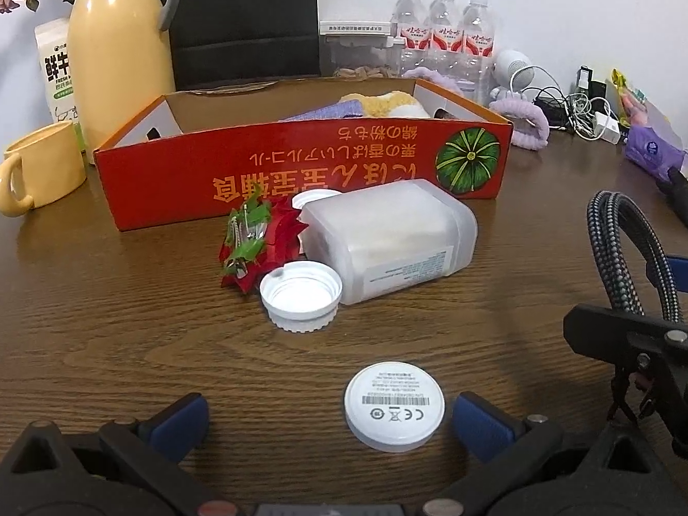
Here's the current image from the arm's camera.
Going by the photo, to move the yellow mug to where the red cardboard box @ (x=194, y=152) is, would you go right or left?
right
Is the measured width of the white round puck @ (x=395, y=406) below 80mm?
yes
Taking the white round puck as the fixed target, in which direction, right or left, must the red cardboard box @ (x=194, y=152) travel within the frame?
right
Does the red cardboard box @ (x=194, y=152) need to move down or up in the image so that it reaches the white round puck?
down
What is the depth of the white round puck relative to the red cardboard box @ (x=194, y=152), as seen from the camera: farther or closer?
closer
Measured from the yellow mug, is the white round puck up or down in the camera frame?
down
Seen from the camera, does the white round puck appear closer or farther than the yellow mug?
closer
